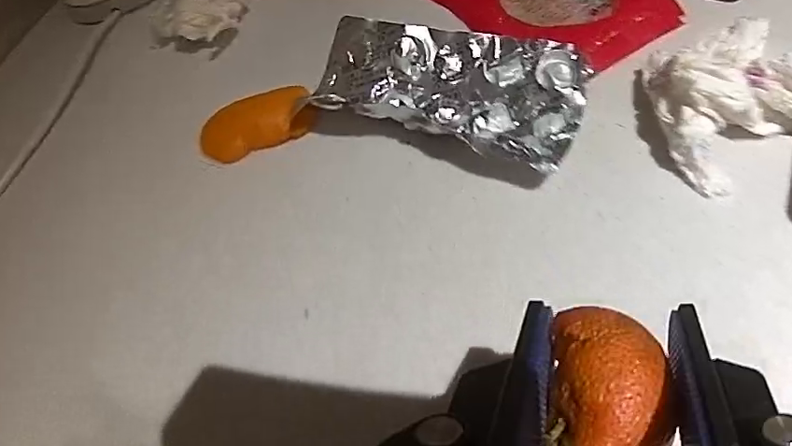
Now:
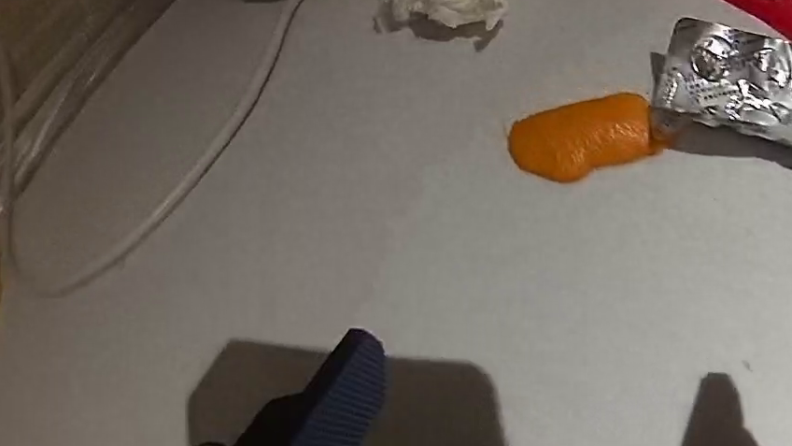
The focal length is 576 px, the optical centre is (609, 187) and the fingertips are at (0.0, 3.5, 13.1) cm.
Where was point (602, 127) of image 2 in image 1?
[259, 116]
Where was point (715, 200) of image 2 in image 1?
[332, 175]
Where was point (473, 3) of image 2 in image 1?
[205, 19]
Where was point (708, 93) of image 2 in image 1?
[360, 81]
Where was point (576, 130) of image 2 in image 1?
[243, 119]
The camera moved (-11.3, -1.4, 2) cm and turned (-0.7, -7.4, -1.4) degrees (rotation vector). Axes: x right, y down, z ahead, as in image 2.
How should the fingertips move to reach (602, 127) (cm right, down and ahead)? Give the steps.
In image 1: (259, 116)
Lens distortion: too large to triangulate
Depth ~ 19.9 cm
Right of the camera = (x - centre x) * depth / focal length = (602 - 609) * 19.9 / 576 = -0.2 cm
Down from the camera = (y - centre y) * depth / focal length = (127 - 187) * 19.9 / 576 = -2.1 cm
Offset = (right, down, depth) - fingertips = (-0.2, -2.1, 19.9) - (0.0, 3.5, 13.1) = (-0.2, -5.6, 6.8) cm
Would closing now pinch that exact spot? no
